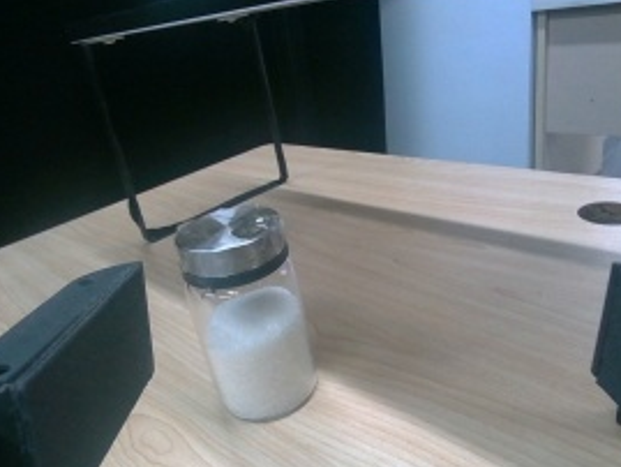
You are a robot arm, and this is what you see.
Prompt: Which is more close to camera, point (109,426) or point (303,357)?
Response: Point (109,426)

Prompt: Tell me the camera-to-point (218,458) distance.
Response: ~302 millimetres

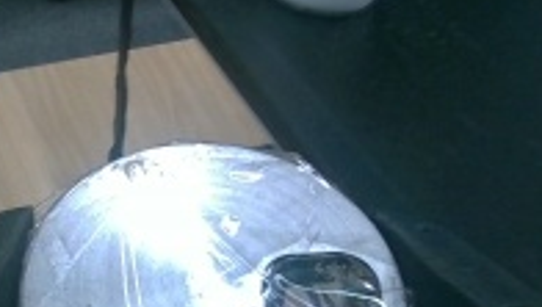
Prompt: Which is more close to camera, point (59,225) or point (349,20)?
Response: Point (59,225)

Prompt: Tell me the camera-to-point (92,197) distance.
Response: ~97 millimetres

